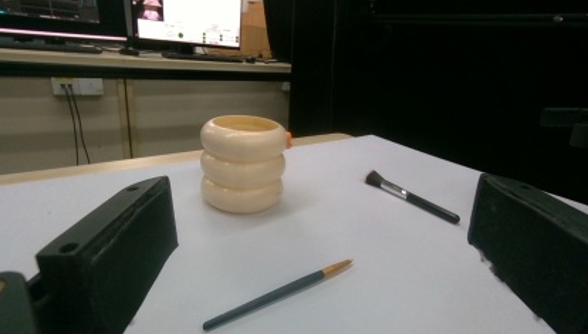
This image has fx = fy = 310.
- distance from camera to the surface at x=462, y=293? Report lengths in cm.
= 27.6
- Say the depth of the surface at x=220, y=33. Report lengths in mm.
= 1820
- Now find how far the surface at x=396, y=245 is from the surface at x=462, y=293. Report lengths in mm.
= 78
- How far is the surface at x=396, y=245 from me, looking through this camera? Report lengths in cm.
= 33.8
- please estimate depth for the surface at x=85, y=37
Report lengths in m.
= 1.485
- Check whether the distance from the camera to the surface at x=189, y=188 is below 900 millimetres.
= yes
